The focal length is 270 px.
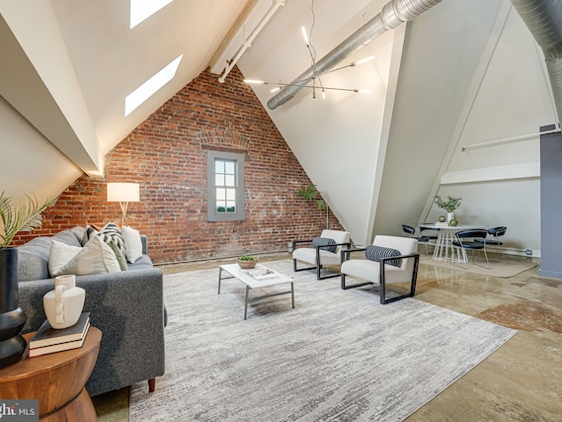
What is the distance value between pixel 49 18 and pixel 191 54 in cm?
285

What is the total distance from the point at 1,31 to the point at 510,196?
291 inches

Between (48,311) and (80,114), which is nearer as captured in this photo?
(48,311)

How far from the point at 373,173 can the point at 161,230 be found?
13.9ft

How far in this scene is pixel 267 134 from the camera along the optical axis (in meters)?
6.46

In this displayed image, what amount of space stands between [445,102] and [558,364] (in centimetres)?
398

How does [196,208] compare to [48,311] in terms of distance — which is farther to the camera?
[196,208]

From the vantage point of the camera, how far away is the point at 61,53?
1586 mm

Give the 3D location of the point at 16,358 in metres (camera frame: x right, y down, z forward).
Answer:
(-1.07, 0.59, 1.10)

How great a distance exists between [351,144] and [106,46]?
4.04 meters

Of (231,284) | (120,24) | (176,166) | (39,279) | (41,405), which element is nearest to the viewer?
(41,405)

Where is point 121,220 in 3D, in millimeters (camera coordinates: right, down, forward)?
(-2887, 180, 4904)

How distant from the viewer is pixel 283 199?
6637mm

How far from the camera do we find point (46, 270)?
5.67ft

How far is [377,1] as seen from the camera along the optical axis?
10.1ft

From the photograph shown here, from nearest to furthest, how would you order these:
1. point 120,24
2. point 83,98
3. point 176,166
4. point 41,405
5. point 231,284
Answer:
point 41,405 → point 120,24 → point 83,98 → point 231,284 → point 176,166

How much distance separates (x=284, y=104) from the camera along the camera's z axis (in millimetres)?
5710

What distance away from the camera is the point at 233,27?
4.20 metres

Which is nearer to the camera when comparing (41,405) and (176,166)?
(41,405)

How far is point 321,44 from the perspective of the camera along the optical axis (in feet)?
13.3

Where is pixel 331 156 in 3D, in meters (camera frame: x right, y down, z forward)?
(1.10, -1.17, 5.72)

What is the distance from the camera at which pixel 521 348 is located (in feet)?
6.98

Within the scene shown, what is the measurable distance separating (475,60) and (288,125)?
3.54 meters
